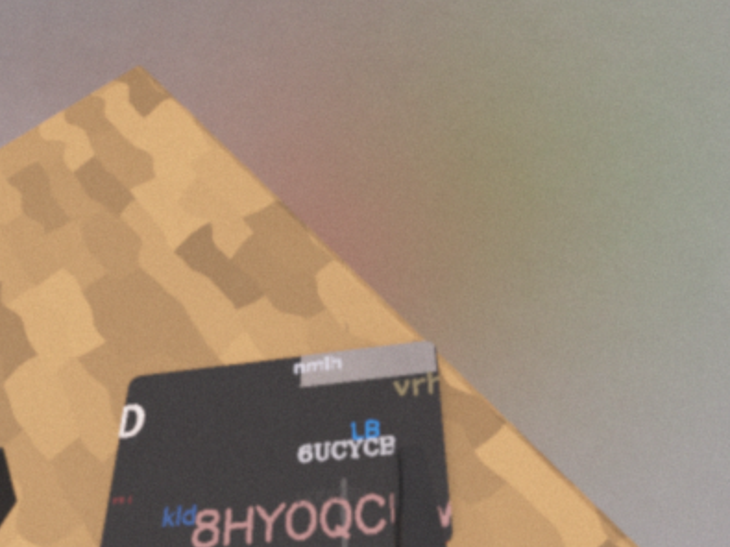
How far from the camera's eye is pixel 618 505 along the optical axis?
2.726 feet

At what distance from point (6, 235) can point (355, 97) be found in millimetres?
1097

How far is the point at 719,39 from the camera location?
4.033ft

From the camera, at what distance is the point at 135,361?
0.717 ft

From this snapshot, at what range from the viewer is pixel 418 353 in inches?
7.93

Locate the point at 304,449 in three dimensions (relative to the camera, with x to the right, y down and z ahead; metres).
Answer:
(-0.015, 0.044, 0.191)

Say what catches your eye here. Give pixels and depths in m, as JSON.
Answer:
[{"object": "card", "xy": [270, 459], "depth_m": 0.191}]

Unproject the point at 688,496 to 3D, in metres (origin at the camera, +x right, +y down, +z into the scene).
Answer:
(0.350, 0.241, 0.823)

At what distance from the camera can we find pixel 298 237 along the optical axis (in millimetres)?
235

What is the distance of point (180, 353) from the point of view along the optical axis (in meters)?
0.22

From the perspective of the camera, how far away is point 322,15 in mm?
1470

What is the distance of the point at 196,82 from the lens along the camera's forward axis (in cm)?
142.2
